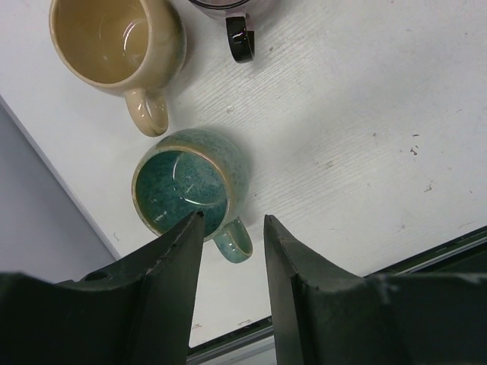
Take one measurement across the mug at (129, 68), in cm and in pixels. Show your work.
Actual span: about 9.0 cm
Edges: (68, 68), (180, 68)
Apparent span = 180 - 68 = 112 px
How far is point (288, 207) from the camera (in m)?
0.336
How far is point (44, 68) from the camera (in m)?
0.333
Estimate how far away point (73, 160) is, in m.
0.362
